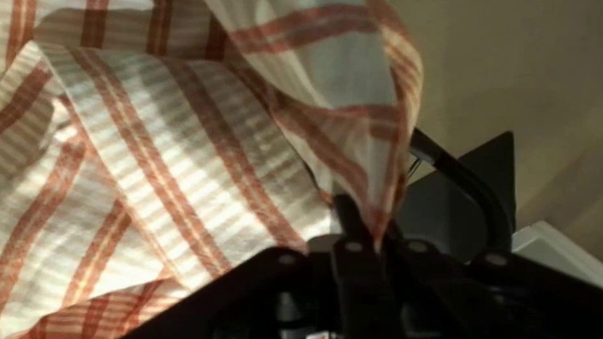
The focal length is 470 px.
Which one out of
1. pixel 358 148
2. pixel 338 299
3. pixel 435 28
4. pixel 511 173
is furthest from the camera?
pixel 511 173

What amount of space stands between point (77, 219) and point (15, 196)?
3.2cm

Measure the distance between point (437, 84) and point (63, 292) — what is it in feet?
5.277

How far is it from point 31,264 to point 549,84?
6.629 feet

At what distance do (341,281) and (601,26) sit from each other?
2103 mm

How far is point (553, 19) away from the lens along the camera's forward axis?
67.31 inches

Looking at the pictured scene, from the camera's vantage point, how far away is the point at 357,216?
5.94 inches

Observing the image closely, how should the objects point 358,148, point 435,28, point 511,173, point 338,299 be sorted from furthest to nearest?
point 511,173
point 435,28
point 358,148
point 338,299

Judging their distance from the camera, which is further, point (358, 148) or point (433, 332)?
point (358, 148)

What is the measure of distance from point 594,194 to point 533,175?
528mm

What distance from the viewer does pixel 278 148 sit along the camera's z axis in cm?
18.8

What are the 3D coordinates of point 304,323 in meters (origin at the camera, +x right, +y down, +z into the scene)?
(0.001, 0.040, 0.124)

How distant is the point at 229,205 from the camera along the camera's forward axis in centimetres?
19.1

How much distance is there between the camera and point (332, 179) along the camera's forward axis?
16.9 cm

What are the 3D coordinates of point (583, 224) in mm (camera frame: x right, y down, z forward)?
(1483, 292, 2611)

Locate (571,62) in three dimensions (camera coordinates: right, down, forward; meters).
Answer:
(1.013, -0.401, 1.871)

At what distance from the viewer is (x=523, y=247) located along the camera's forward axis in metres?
2.493

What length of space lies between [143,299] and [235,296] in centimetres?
16.7

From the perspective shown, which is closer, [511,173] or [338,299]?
[338,299]

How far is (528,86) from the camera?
6.087ft

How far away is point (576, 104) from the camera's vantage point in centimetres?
202.2

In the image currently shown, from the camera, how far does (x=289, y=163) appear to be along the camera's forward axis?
0.187 metres

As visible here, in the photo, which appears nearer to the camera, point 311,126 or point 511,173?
point 311,126
